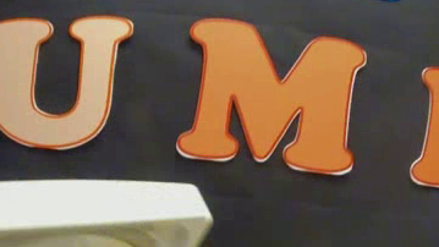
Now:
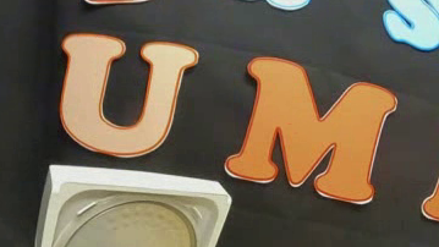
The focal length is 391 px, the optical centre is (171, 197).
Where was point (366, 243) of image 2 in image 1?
[351, 219]
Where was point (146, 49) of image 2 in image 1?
[75, 26]
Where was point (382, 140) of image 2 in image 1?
[354, 99]
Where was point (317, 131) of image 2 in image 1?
[278, 95]
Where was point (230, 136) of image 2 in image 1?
[179, 111]
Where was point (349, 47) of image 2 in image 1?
[303, 1]
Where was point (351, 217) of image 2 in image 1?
[330, 190]
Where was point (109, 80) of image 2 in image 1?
[39, 64]
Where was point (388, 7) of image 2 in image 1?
out of view
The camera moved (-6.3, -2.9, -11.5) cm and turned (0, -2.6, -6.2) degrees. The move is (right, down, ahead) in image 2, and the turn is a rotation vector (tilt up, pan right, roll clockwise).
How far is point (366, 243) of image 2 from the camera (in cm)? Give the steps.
In image 1: (351, 219)
Lens distortion: too large to triangulate
Estimated depth ≈ 86.6 cm
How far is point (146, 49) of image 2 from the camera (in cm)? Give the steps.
In image 1: (75, 26)
Lens distortion: too large to triangulate
Estimated depth ≈ 84.5 cm
